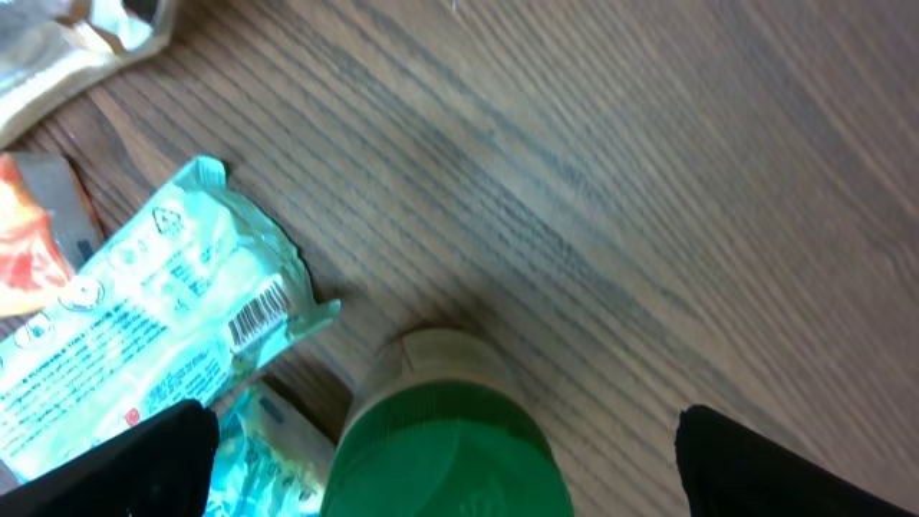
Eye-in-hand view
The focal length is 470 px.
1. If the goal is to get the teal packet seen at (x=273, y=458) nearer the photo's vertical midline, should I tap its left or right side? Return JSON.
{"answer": "left"}
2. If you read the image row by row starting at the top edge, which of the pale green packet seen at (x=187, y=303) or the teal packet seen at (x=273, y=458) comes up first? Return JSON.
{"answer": "the pale green packet"}
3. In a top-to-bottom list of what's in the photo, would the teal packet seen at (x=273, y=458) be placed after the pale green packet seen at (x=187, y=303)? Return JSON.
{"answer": "yes"}
